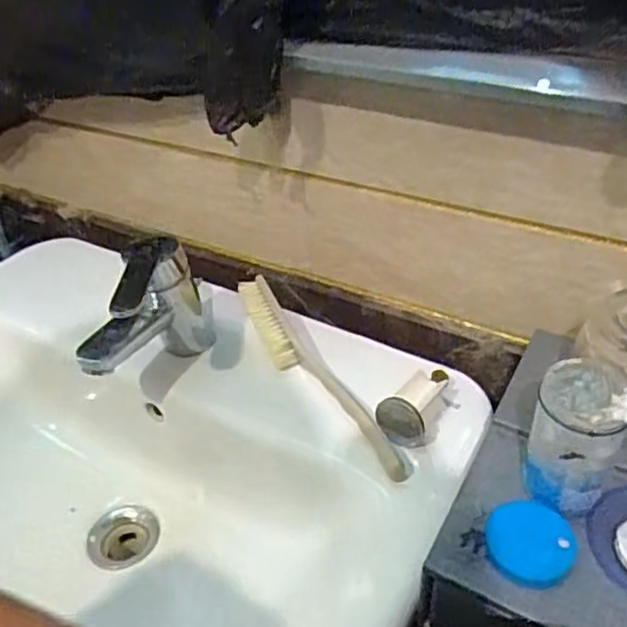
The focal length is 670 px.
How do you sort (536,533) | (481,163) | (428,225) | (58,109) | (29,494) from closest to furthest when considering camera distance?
(536,533) < (481,163) < (428,225) < (29,494) < (58,109)

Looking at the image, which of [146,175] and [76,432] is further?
[146,175]

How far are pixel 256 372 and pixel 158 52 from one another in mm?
272

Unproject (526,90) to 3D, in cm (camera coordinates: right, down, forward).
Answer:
(13.5, -14.1, 41.8)

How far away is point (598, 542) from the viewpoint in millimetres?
375

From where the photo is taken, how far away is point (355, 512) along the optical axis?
484 millimetres

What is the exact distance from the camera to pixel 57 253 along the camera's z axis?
29.05 inches

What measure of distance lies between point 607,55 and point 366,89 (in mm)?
169

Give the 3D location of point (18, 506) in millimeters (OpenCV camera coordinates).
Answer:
(-269, 176, 612)

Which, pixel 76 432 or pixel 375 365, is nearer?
pixel 375 365

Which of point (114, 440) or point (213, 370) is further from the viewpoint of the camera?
point (114, 440)

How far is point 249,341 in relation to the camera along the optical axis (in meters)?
0.588

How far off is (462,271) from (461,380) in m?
0.094

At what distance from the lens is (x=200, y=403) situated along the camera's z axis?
0.561 meters

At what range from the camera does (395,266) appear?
0.605 metres

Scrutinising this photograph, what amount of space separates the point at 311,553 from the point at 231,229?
1.097 ft

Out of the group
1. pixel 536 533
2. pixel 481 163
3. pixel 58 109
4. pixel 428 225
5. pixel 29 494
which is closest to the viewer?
pixel 536 533

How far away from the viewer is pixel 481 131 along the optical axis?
472 millimetres

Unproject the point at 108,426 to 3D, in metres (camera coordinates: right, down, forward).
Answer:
(-0.194, 0.107, 0.635)

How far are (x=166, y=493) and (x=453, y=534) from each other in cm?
32.3

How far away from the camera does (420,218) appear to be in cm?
55.8

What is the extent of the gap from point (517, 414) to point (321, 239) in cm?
26.8

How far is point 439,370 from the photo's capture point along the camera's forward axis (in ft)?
1.762
